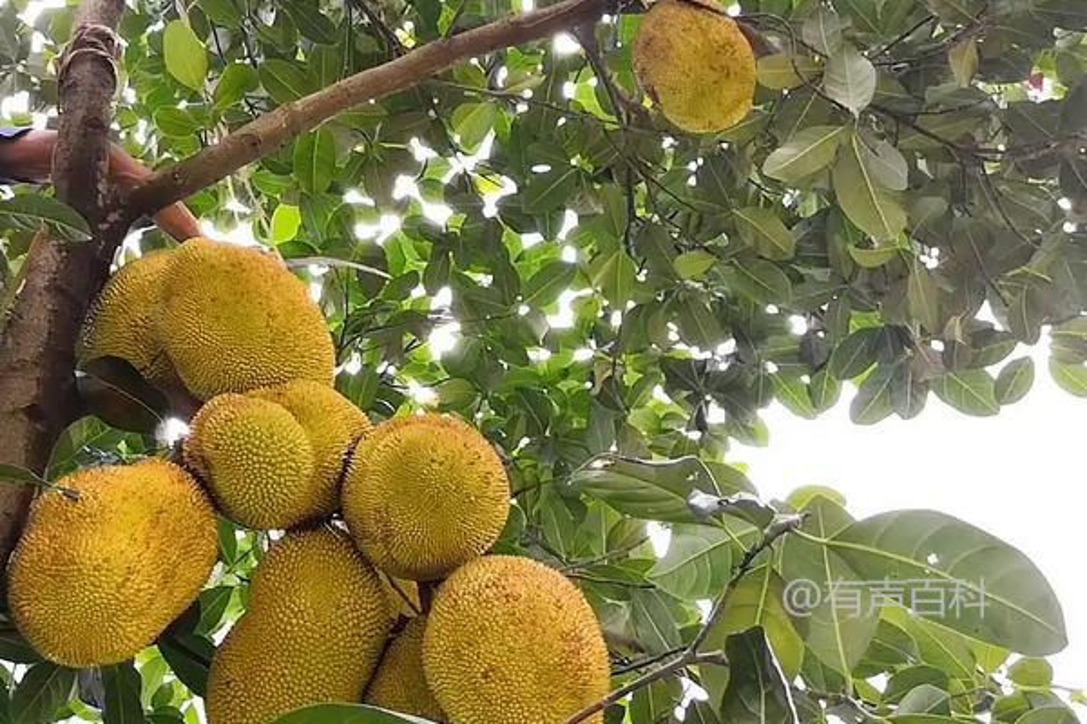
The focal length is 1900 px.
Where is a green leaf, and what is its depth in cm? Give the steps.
Location: (962, 574)
Edges: (850, 525), (1064, 630)
Size in pixels = sqrt((1064 - 850)^2 + (630 - 525)^2) = 238 px
True size ≈ 14.0 cm
Distance from the camera = focal length * true size / size in pixels = 1900 * 14.0 / 238 = 111.8 cm
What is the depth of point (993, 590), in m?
1.113
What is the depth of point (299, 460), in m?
1.222
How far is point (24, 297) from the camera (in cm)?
129.3
